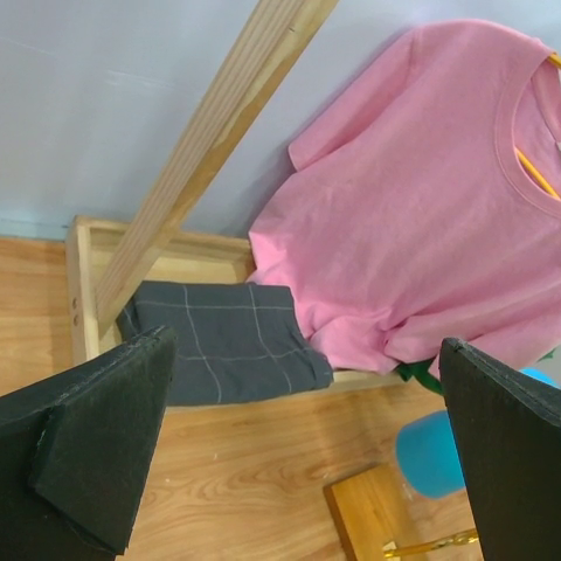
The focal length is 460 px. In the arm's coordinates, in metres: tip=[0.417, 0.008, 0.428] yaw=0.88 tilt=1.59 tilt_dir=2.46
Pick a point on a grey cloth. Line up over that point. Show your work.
Grey cloth: at (243, 350)
Where the gripper would land: (59, 549)
Offset right in the picture ≈ 0.131 m
Offset up in the picture ≈ 0.237 m
Picture right, in the arm's axes = (cos(yaw), sin(yaw)) = (cos(0.88), sin(0.88)) = (0.637, 0.771)
Picture up, in the arm's axes = (-sin(yaw), cos(yaw)) = (-0.771, 0.637)
Move = offset right × picture right + offset up × picture up = 0.131 × (0.637, 0.771) + 0.237 × (-0.771, 0.637) = (-0.099, 0.252) m
New position = tip + move = (0.417, 0.008) + (-0.099, 0.252) = (0.318, 0.260) m
Distance to move = √((-0.099)² + 0.252²) = 0.271 m
Lined up before the move (within 0.02 m)? 0.271 ≥ 0.02, so no
